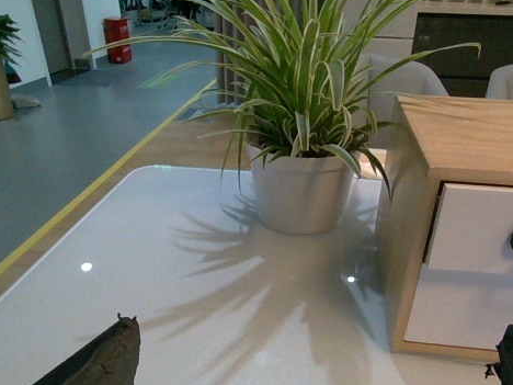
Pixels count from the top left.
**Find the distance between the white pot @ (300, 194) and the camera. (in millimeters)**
625 millimeters.

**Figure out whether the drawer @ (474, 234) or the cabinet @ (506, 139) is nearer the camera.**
The drawer.

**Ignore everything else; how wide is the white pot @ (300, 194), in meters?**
0.144 meters.

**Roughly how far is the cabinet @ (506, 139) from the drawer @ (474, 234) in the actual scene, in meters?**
0.123 meters.

